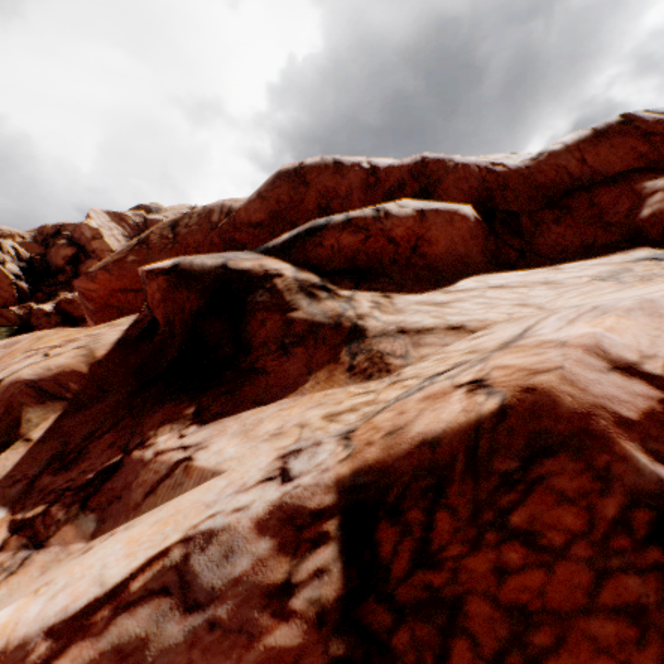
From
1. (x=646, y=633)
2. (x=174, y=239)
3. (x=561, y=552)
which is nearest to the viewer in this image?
(x=646, y=633)

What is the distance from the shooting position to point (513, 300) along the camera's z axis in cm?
1120

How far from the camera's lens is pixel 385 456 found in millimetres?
5699

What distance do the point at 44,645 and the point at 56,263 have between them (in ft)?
258

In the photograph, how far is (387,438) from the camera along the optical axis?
6080 millimetres

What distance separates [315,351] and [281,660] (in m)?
7.54

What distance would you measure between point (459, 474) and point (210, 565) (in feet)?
9.84

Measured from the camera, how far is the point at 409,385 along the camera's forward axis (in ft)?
25.4

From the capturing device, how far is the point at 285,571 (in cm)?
508

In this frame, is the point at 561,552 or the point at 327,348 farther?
the point at 327,348

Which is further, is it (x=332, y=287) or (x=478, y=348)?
(x=332, y=287)

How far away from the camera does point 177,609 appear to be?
16.1 ft

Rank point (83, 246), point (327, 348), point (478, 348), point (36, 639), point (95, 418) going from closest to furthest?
point (36, 639)
point (478, 348)
point (327, 348)
point (95, 418)
point (83, 246)

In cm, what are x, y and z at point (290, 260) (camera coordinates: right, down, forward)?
(-132, -221, 1571)

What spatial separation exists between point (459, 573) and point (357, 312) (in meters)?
8.18

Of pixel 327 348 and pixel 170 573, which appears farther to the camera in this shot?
pixel 327 348

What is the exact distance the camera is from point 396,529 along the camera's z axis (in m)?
5.01

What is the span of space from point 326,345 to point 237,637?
24.3ft

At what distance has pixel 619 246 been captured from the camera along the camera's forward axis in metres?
14.6

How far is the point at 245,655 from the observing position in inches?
175

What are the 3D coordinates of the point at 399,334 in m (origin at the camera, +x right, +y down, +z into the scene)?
(1.50, 0.10, 10.63)

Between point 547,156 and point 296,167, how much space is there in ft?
32.0

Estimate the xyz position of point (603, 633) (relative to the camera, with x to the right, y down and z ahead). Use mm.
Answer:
(2173, 2409, 3507)
